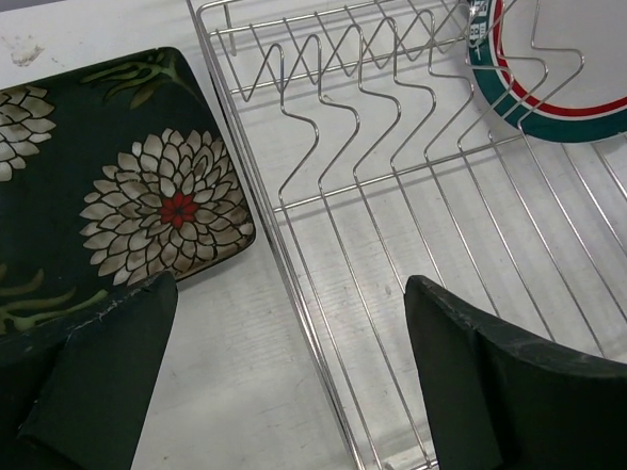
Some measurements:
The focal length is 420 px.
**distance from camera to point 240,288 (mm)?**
Approximately 312 mm.

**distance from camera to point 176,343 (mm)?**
Approximately 295 mm.

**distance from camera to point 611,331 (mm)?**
Approximately 332 mm.

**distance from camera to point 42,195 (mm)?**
Approximately 309 mm.

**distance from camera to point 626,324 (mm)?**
Approximately 335 mm.

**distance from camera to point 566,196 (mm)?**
Approximately 368 mm.

